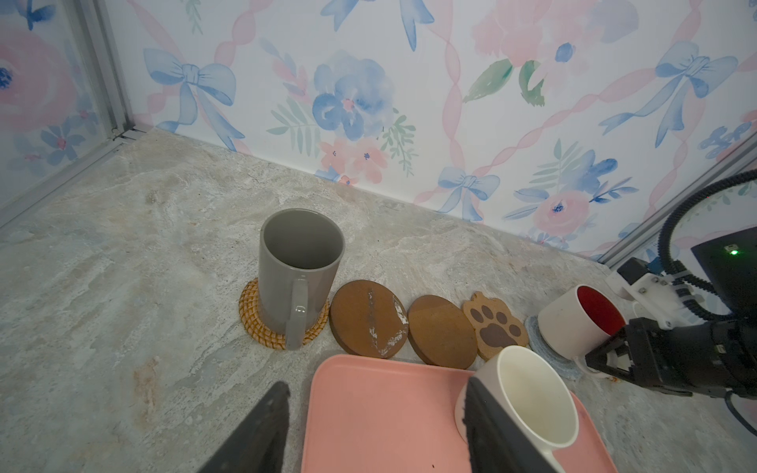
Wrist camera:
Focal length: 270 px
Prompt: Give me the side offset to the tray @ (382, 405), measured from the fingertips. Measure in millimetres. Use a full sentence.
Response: The left/right displacement of the tray @ (382, 405) relative to the tool tip is 13 mm to the right.

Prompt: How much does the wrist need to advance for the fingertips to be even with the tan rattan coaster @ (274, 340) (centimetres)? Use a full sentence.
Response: Looking down the gripper's axis, the fingertips are behind the tan rattan coaster @ (274, 340) by 16.1 cm.

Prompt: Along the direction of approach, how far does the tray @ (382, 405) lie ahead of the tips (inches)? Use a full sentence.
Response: Along the gripper's pointing direction, the tray @ (382, 405) lies ahead of the fingertips by 4.9 in.

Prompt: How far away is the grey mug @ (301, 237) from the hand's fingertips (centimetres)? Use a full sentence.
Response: The grey mug @ (301, 237) is located 22.4 cm from the end effector's fingertips.

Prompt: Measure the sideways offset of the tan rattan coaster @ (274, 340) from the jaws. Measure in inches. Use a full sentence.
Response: The left/right displacement of the tan rattan coaster @ (274, 340) relative to the tool tip is 4.2 in to the left.

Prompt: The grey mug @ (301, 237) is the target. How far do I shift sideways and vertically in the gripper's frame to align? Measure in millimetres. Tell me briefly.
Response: Shift 77 mm to the left and 41 mm down.

